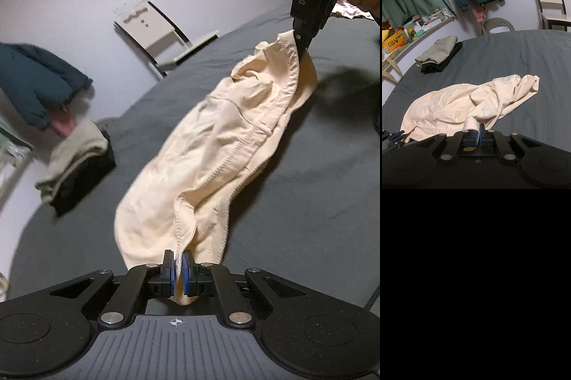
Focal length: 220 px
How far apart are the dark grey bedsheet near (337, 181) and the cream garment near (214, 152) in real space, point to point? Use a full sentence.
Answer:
The dark grey bedsheet near (337, 181) and the cream garment near (214, 152) sit about 4.4 inches from each other.
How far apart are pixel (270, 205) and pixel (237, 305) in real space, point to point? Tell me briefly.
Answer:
Pixel (270, 205) and pixel (237, 305) sit about 4.4 inches from each other.
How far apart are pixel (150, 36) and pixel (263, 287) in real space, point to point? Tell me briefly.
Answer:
Pixel (150, 36) and pixel (263, 287) sit about 70.3 inches from each other.
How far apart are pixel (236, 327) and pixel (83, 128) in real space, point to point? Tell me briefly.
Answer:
Pixel (236, 327) and pixel (83, 128) sit about 20.5 inches from each other.
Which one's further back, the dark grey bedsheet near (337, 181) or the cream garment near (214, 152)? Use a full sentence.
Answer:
Out of the dark grey bedsheet near (337, 181) and the cream garment near (214, 152), the one further from the camera is the cream garment.
